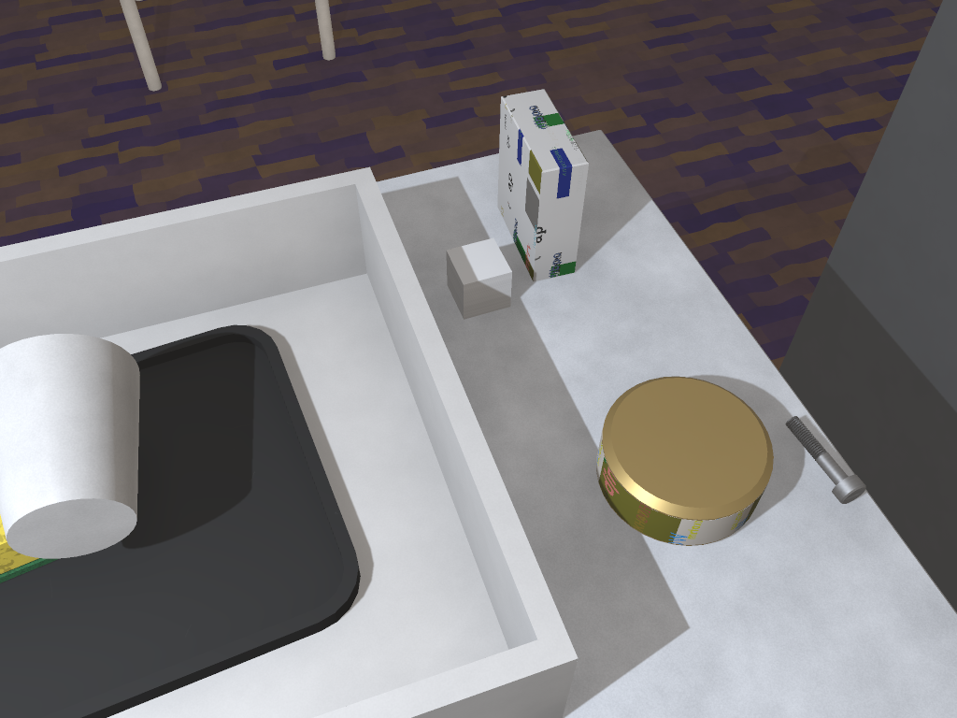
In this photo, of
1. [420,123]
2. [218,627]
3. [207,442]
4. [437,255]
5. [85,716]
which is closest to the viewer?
[85,716]

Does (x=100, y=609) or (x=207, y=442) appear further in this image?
(x=207, y=442)

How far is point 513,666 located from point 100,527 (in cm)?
18.7

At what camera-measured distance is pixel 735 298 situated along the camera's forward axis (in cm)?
152.7

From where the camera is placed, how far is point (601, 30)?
204.8 cm

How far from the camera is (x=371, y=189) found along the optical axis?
1.624ft

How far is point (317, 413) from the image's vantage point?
0.487 metres

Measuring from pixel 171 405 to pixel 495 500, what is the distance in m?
0.212

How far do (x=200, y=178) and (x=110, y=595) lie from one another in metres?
1.425

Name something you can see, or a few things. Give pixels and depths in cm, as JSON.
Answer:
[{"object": "block", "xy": [478, 278], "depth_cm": 51.4}, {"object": "box", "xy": [540, 183], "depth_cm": 49.2}]

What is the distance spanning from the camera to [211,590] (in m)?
0.420

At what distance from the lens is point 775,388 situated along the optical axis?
504 millimetres

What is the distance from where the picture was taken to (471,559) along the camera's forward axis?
43.4 centimetres

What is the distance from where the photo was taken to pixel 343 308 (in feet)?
1.757

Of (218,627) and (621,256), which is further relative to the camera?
(621,256)

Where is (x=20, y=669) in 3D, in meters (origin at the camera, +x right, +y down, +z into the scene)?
(-0.205, 0.139, 0.396)

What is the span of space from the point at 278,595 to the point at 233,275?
0.642 feet

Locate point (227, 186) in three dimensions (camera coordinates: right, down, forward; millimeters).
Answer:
(-482, -331, 1700)
